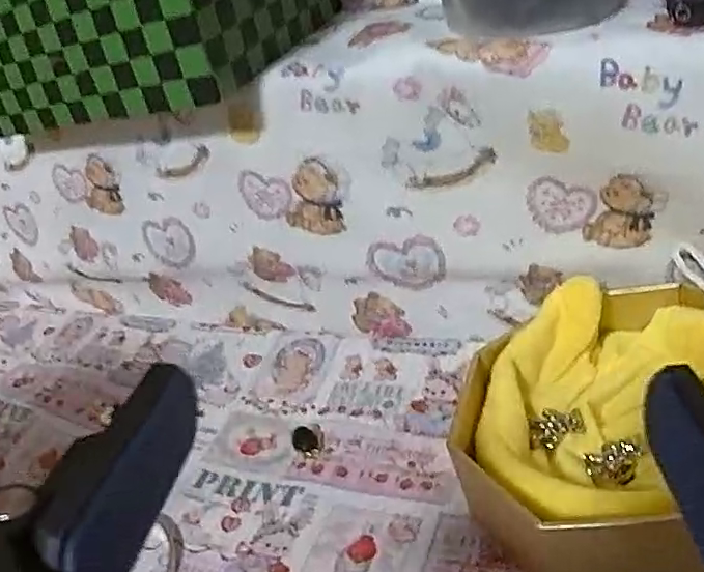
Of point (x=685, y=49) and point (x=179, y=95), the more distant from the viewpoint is point (x=179, y=95).
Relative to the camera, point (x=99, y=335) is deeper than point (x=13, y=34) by 12.2 centimetres.
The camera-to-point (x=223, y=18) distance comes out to 24.0 centimetres.
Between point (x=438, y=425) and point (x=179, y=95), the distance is 17.7 centimetres.
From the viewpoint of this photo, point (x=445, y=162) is 25.2 centimetres away.
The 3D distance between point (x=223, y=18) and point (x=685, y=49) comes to 18.0 centimetres.
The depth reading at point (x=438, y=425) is 27.1 centimetres.
